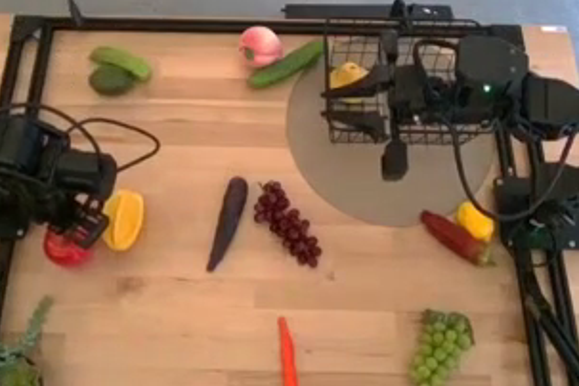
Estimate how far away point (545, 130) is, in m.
0.713
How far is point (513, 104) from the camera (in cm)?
69.5
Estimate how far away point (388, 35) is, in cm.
75.2
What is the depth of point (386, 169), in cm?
71.0
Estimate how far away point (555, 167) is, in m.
0.909
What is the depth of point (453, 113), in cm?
72.8
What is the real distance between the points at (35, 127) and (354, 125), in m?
0.396
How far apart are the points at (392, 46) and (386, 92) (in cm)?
5.7
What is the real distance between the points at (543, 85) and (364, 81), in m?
0.209
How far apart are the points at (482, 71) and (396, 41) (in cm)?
13.1
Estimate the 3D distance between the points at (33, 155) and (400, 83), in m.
0.447
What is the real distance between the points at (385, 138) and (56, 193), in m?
0.452
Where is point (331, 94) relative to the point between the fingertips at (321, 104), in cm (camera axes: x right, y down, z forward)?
1.2, -1.2, -0.3
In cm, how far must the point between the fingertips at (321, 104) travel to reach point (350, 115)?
4.2
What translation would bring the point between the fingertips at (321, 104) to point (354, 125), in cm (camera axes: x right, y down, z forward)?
4.1, 2.7, -0.3
